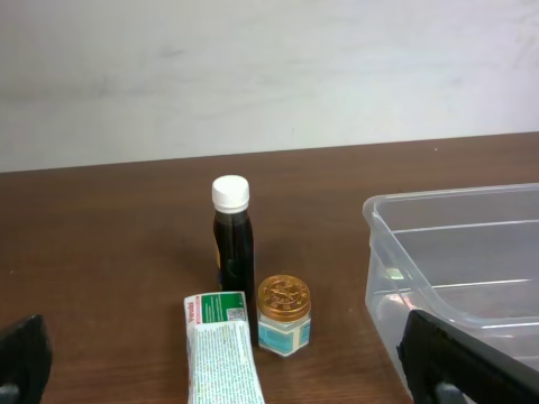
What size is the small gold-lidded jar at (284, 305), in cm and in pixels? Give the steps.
True span ≈ 6.0 cm
Edges: (284, 275), (284, 356)
Apparent span = 356 - 275 = 81 px
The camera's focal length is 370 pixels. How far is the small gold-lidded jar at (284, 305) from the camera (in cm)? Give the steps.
Distance = focal length * true span / apparent span = 370 * 6.0 / 81 = 27.4 cm
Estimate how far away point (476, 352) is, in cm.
7.0
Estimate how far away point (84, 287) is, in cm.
36.3
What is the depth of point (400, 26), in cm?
54.1
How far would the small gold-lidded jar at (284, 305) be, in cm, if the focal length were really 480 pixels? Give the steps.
Distance = focal length * true span / apparent span = 480 * 6.0 / 81 = 35.6 cm
